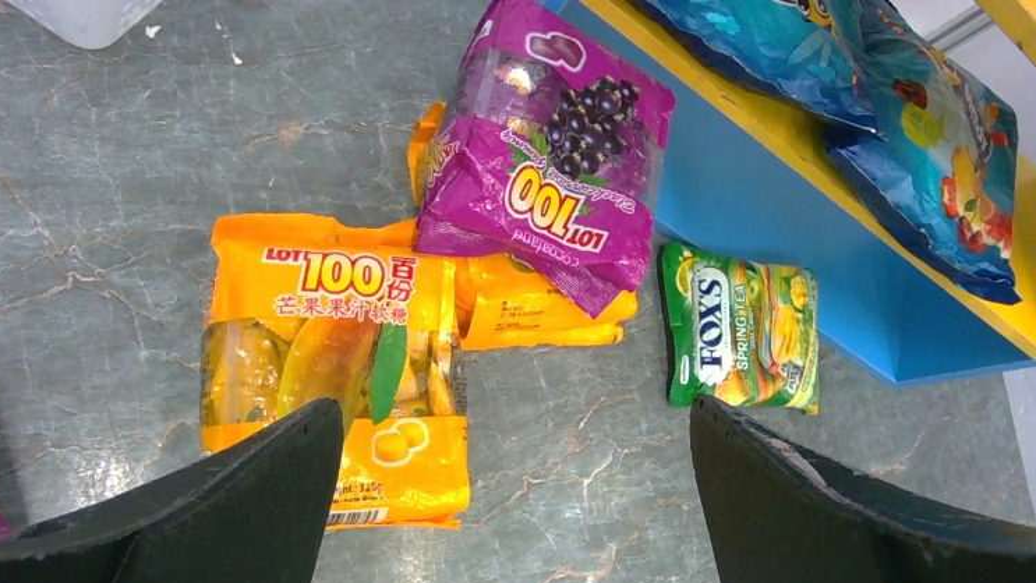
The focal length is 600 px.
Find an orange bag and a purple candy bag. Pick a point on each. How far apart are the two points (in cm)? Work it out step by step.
Orange bag: at (328, 299), depth: about 30.4 cm
Purple candy bag: at (550, 140), depth: about 33.4 cm
Gap across the image: about 14.5 cm
Depth gap = 33.4 - 30.4 = 3.0 cm
Distance = sqrt(gap across the image^2 + depth gap^2) = sqrt(14.5^2 + 3.0^2) = 14.8 cm
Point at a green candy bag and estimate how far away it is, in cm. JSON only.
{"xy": [743, 303], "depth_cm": 50.5}
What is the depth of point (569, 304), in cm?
38.0
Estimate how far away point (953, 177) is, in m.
0.41
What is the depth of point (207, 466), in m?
0.10
